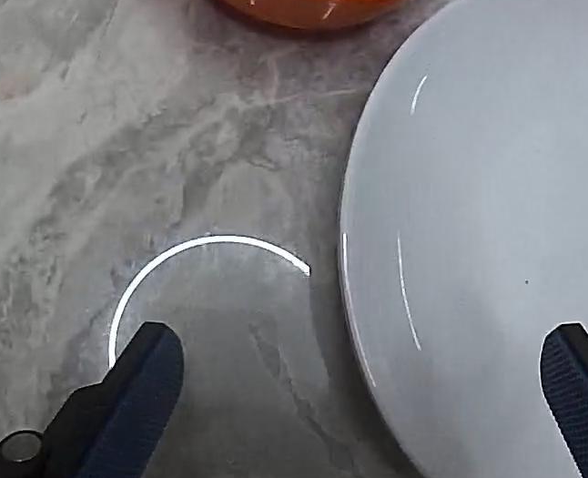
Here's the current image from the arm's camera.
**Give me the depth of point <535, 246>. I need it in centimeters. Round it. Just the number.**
20

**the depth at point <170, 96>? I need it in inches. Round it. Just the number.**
7

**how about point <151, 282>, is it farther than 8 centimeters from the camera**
Yes

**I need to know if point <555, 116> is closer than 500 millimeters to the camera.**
Yes

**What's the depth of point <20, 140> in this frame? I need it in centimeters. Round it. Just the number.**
18

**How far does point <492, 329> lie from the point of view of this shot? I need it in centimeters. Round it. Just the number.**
19

